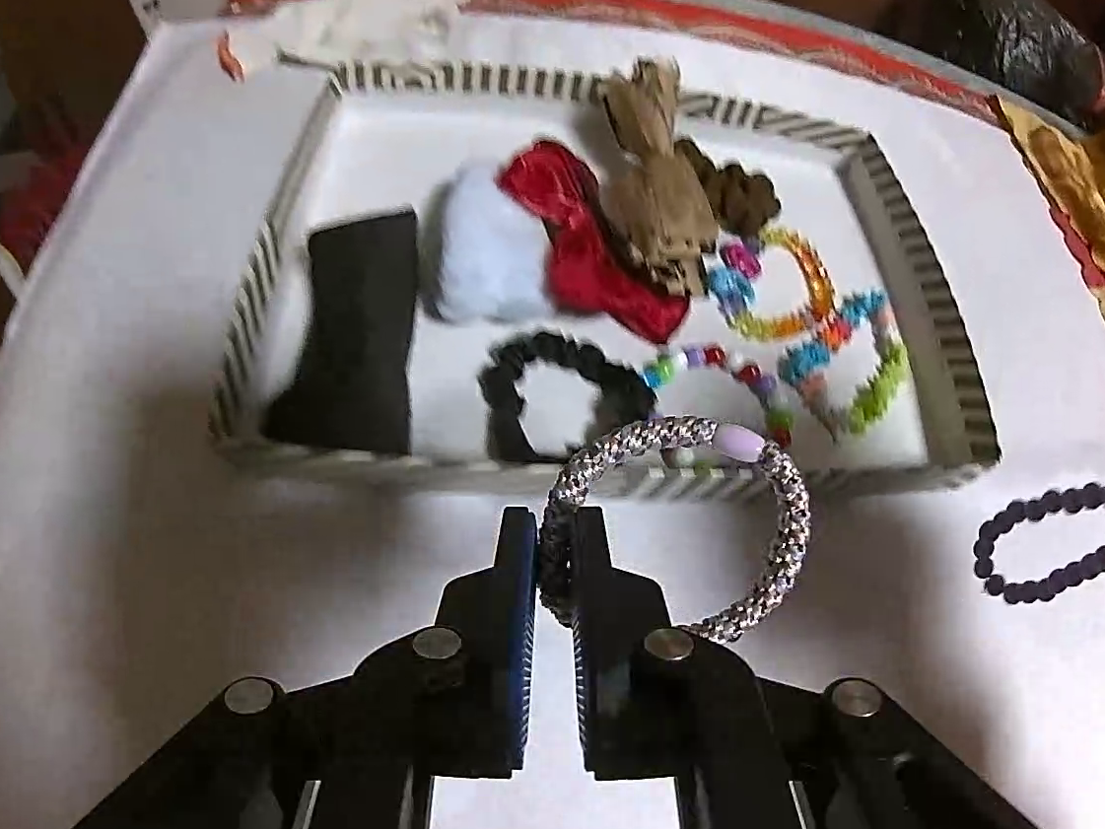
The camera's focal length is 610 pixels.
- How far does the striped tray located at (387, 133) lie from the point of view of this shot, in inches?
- 12.3 in
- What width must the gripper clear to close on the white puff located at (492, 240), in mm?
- 45 mm
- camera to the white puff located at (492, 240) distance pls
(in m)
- 0.239 m
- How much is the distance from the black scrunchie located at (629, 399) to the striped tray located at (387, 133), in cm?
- 20.3 cm
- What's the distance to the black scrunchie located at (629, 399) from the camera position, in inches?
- 9.5 in
